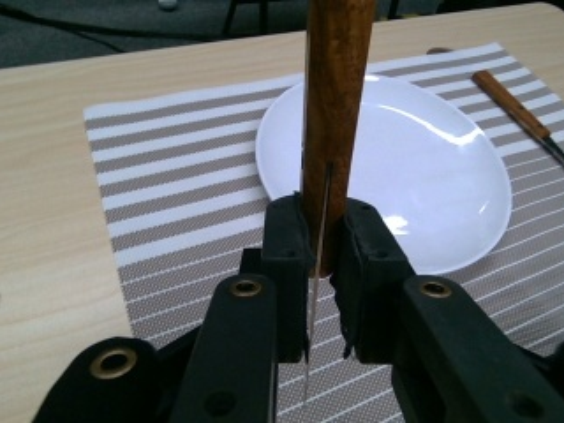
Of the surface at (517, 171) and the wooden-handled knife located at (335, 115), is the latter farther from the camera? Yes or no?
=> No.
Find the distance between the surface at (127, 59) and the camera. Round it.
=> It's 36 centimetres away.
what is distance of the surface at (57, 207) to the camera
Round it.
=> It's 26 centimetres away.
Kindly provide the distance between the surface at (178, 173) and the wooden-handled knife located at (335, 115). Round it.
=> Estimated: 23 centimetres.
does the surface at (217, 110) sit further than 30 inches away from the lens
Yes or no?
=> No.
